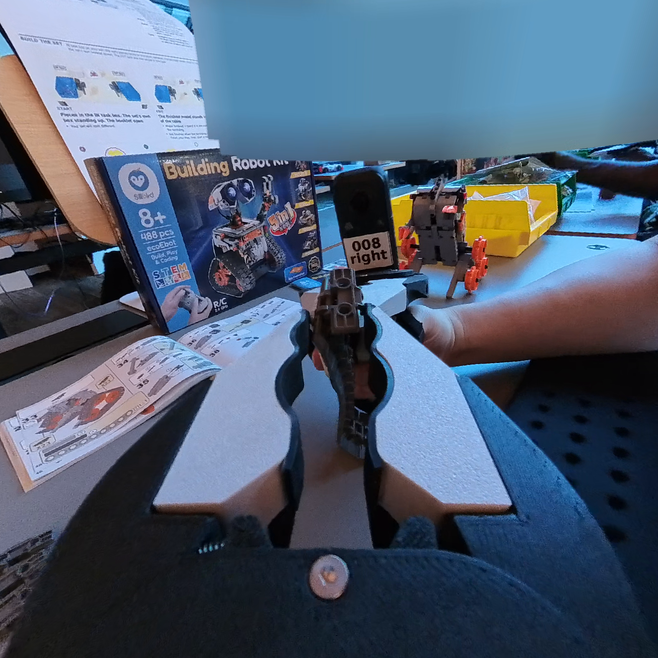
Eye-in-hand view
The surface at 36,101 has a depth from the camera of 17in.
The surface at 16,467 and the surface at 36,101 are 17in apart.
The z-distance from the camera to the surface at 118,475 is 3in.
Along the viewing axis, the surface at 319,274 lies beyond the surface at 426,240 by 6in.
